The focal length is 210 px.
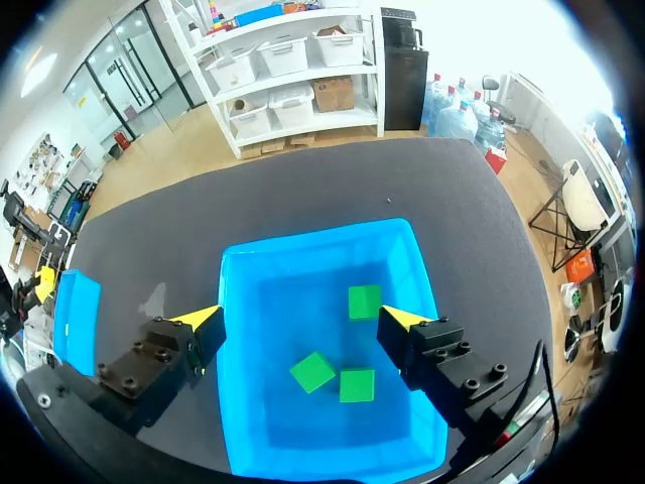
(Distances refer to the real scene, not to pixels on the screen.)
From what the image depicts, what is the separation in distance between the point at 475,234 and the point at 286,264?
9.46 inches

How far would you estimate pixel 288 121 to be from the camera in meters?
1.30

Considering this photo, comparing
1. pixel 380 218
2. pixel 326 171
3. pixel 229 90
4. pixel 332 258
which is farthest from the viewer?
pixel 229 90

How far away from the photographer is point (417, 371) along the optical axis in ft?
0.23

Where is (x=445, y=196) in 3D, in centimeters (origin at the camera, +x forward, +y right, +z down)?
(25.2, 19.0, -5.5)

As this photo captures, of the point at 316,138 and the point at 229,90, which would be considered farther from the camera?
the point at 316,138

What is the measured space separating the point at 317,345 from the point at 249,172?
286 millimetres

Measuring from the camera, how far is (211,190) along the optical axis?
345 millimetres

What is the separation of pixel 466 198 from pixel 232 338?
0.34 metres

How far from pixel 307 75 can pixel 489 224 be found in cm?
125.7

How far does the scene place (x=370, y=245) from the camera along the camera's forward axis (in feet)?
0.62

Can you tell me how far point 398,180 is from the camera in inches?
10.94

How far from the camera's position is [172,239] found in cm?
30.8

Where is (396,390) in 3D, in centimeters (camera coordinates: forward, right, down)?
(15.2, 8.3, 14.9)

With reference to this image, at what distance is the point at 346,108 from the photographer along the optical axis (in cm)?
135.0

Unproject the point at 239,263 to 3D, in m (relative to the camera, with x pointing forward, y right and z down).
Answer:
(0.191, -0.066, 0.026)

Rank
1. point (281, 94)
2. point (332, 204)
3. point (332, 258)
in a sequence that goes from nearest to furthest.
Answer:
1. point (332, 258)
2. point (332, 204)
3. point (281, 94)

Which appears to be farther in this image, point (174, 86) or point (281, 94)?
point (174, 86)

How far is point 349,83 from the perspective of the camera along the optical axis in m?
1.17

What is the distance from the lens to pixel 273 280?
0.737 feet

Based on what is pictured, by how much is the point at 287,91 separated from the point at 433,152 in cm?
133.3

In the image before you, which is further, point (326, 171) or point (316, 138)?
point (316, 138)

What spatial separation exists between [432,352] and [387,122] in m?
1.63
